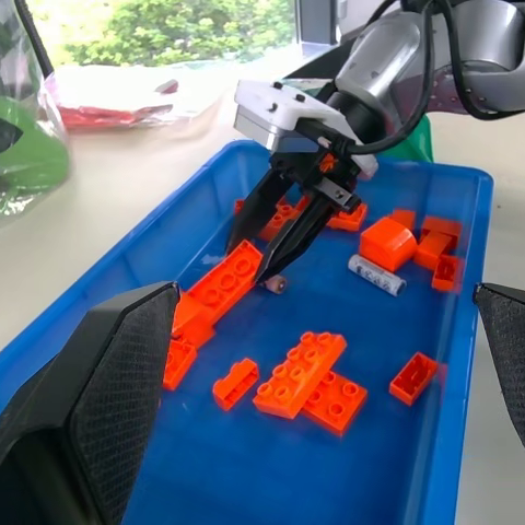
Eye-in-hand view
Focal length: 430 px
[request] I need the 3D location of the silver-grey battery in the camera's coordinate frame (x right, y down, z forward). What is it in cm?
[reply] (5.5, 0.1, 31.7)
